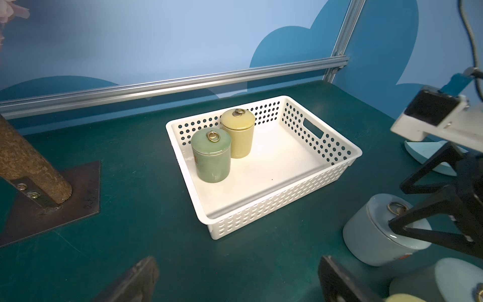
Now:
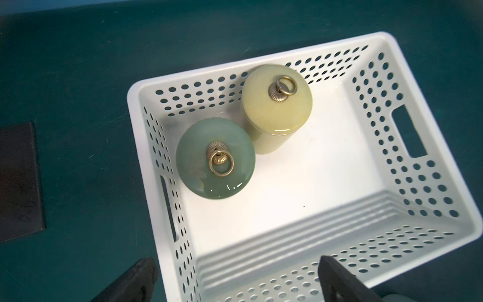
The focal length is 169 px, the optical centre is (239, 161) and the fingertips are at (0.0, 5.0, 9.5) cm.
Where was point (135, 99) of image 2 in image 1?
[170, 127]
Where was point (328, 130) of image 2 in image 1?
[276, 143]
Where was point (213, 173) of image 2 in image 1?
[210, 140]
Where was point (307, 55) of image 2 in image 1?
[249, 106]
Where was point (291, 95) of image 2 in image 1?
[243, 113]
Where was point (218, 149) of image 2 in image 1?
[211, 131]
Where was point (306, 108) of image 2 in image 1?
[252, 118]
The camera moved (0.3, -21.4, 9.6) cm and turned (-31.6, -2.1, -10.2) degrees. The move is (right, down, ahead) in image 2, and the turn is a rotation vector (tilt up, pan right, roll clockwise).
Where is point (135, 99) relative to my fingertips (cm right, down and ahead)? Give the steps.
Match in image 1: (170, 127)
Lens distortion: small
Without the rotation = (170, 127) rotated by (31.6, 2.1, 10.2) degrees = (173, -12)
Disparity in y = -12 − 99 = -111 px
Pixels from centre = -12 − 161 = -173 px
Depth = (focal length × move down − pixels from centre × move ahead) ÷ disparity = (169 × (-21.4) − (-173) × 9.6) ÷ (-111) = (-3616.6 − (-1660.8)) ÷ (-111) = -1955.8 ÷ (-111) = 17.6 cm
Right of the camera ≈ -10.7 cm
Down from the camera ≈ -6.2 cm
Offset = (right, down, depth) − fingertips = (-10.7, -6.2, 17.6) − (0.0, 5.0, 9.5) = (-10.7, -11.2, 8.1) cm
Between the fingers? no
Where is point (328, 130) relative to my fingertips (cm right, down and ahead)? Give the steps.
Match in image 1: (276, 143)
Lens distortion: small
Without the rotation = (276, 143) rotated by (31.6, 2.1, 10.2) degrees = (306, 41)
Disparity in y = 41 − 130 = -89 px
Pixels from centre = 41 − 161 = -120 px
Depth = (focal length × move down − pixels from centre × move ahead) ÷ disparity = (169 × (-21.4) − (-120) × 9.6) ÷ (-89) = (-3616.6 − (-1152)) ÷ (-89) = -2464.6 ÷ (-89) = 27.7 cm
Right of the camera ≈ 14.7 cm
Down from the camera ≈ -4.9 cm
Offset = (right, down, depth) − fingertips = (14.7, -4.9, 27.7) − (0.0, 5.0, 9.5) = (14.7, -9.9, 18.2) cm
Between the fingers? no
